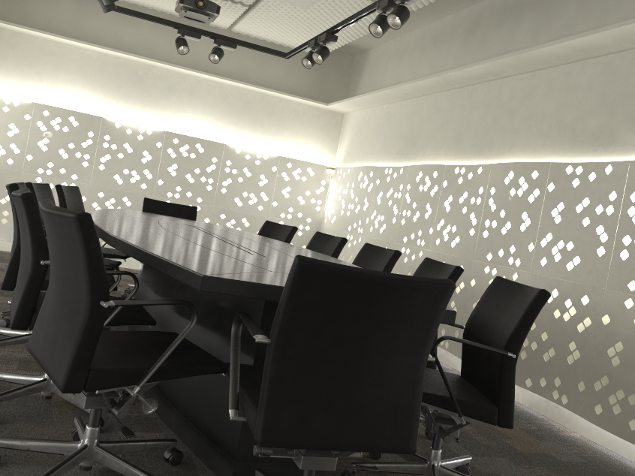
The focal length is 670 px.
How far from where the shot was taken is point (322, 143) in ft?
23.8

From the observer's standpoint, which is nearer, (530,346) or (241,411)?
(241,411)

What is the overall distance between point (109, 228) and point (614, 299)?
2.37 m

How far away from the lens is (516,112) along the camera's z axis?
171 inches

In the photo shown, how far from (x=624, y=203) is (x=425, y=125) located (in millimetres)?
2451

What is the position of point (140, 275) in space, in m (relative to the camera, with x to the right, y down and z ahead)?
(-0.87, 0.19, 3.31)

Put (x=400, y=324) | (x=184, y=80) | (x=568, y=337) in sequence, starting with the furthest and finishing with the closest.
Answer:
(x=184, y=80), (x=568, y=337), (x=400, y=324)

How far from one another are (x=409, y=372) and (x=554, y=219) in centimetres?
238

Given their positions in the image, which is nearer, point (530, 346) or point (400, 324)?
point (400, 324)

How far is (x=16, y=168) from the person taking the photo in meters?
6.15

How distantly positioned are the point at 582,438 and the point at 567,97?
193 centimetres

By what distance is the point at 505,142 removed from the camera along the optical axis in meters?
4.40

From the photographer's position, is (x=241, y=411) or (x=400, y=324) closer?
(x=400, y=324)

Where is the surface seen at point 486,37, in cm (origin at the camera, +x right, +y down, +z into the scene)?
(124, -147, 484)

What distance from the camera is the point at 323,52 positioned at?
4487mm

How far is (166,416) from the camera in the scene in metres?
2.46

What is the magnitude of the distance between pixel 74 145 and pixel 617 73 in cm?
477

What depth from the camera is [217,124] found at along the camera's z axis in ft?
22.5

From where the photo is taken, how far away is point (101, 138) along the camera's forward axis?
637 centimetres

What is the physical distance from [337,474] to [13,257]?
1.61m

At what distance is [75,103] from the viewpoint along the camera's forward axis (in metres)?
6.40

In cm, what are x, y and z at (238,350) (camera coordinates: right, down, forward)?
(-21, 29, 176)

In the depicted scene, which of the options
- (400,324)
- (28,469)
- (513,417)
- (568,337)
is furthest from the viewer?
(568,337)
